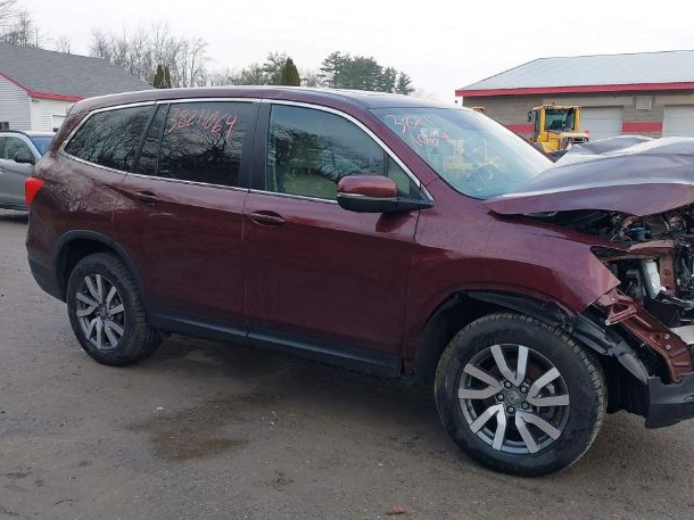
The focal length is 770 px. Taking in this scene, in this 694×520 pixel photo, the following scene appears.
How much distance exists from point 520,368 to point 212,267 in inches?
84.8

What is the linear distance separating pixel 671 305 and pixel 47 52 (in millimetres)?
44661

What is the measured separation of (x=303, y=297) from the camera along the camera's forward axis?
4.61m

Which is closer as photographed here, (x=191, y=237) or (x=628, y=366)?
(x=628, y=366)

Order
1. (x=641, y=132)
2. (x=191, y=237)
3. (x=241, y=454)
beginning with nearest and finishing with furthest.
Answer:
(x=241, y=454)
(x=191, y=237)
(x=641, y=132)

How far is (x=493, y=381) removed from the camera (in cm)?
392

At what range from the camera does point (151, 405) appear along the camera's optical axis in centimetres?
505

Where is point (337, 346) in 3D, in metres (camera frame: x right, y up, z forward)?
(-0.06, -0.51, 4.51)

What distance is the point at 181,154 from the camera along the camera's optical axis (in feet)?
17.4

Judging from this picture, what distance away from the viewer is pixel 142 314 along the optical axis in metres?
5.58

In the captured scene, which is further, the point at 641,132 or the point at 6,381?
the point at 641,132

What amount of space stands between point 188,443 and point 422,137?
2213mm

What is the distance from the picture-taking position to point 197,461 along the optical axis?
418cm

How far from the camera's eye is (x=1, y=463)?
4185mm

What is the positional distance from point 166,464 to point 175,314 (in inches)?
53.9

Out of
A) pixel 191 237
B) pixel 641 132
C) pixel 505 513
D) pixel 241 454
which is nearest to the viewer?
pixel 505 513

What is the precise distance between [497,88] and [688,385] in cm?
3512

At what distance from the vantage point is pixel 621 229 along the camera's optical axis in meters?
3.83

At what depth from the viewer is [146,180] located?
5.40 m

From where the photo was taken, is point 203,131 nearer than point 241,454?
No

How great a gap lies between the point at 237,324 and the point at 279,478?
128 cm

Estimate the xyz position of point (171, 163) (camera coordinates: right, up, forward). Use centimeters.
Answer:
(-119, 65, 535)

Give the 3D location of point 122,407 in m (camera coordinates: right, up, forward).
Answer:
(-1.43, -0.95, 5.01)
